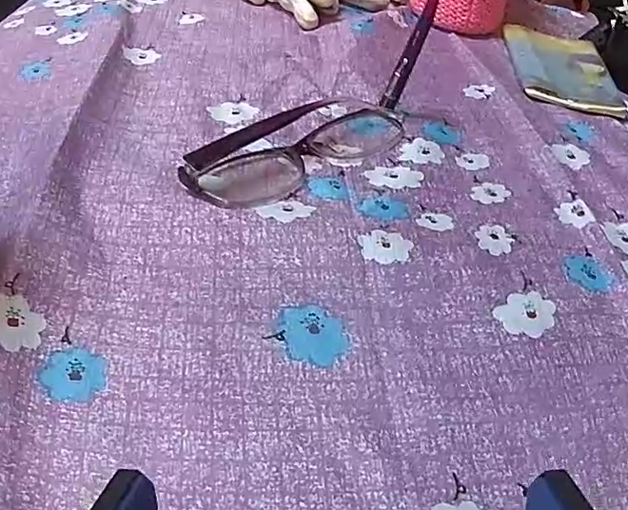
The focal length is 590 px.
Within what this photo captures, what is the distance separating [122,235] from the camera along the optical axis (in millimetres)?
234

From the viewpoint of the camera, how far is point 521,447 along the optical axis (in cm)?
18.2

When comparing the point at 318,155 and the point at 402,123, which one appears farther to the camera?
the point at 402,123

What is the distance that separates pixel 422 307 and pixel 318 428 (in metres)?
0.068

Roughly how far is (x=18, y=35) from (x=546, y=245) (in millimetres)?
372

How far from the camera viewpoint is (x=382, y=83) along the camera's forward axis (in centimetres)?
35.0

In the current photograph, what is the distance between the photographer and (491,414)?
0.190 meters

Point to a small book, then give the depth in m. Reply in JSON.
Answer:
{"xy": [570, 69], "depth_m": 0.398}

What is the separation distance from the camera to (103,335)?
0.199m

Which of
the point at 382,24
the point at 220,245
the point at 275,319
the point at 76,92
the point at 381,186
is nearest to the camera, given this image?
the point at 275,319

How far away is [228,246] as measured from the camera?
23.4cm

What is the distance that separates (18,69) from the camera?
1.062 feet

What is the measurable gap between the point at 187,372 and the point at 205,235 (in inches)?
2.53

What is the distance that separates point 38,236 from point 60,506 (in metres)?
0.110

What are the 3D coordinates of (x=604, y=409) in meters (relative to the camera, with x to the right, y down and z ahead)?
(0.109, 0.056, 0.194)

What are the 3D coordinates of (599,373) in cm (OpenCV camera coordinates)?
(11.1, 4.4, 20.5)

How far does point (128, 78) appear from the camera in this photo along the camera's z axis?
0.332 metres

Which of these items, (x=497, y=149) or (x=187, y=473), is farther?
(x=497, y=149)
